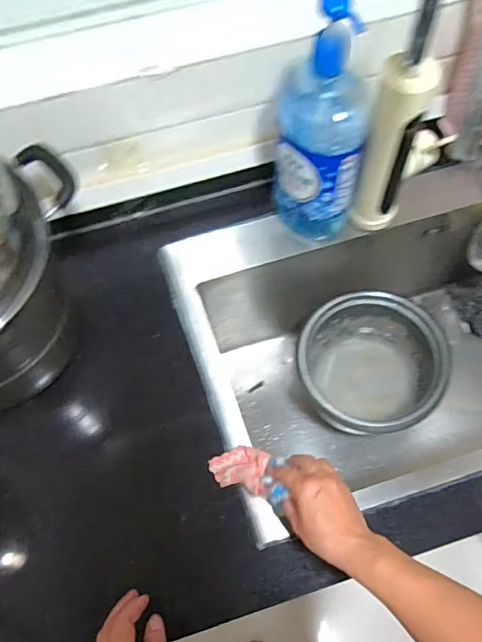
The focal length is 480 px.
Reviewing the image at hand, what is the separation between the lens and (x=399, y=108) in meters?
0.61

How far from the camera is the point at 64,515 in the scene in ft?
2.01

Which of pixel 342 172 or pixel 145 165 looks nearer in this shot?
pixel 342 172

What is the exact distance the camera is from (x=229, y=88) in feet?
2.38

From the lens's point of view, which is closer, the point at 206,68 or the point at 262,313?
the point at 206,68

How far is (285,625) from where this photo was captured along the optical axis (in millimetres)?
1023

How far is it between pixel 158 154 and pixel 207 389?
12.90 inches

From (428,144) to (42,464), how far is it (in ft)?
2.08

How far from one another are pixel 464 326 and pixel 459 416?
0.17 meters

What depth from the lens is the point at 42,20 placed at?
2.274 feet

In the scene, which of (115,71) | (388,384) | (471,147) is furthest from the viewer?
(388,384)

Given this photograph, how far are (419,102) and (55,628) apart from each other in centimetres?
75.9

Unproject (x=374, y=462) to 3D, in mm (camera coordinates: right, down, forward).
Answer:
(221, 240, 750)

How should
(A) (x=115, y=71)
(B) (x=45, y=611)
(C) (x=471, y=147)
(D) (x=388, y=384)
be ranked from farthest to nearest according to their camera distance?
(D) (x=388, y=384) > (A) (x=115, y=71) > (B) (x=45, y=611) > (C) (x=471, y=147)

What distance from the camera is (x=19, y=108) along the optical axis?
660 mm

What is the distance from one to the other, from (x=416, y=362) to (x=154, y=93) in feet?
1.74

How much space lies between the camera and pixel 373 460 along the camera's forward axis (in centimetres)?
75.2

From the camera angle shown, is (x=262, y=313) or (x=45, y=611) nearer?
(x=45, y=611)

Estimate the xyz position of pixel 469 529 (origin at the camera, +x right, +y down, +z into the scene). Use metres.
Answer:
(0.283, 0.258, 0.535)

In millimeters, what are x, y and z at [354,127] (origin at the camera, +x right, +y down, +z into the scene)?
(129, -193, 616)

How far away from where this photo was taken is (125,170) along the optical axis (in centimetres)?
73.6

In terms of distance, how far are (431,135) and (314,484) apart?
0.46 m

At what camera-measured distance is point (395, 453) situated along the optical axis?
760 mm
